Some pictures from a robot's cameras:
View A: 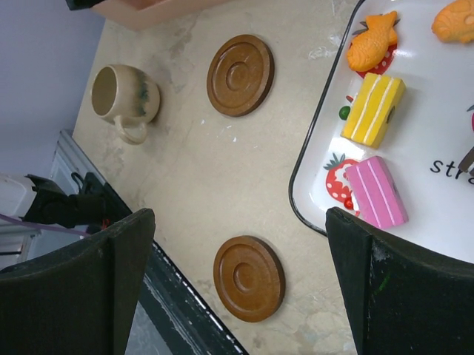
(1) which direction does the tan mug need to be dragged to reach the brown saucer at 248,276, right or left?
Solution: right
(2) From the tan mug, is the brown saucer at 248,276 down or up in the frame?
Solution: down
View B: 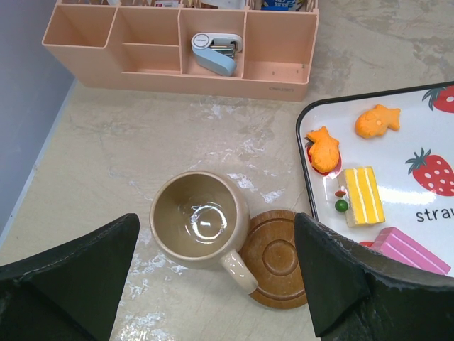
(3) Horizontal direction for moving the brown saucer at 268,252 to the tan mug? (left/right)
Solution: left
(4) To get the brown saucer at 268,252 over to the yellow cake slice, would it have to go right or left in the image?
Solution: right
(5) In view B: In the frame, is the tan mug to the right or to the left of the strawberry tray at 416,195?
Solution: left
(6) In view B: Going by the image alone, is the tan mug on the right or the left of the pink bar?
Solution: left
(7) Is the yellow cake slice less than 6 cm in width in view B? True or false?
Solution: true
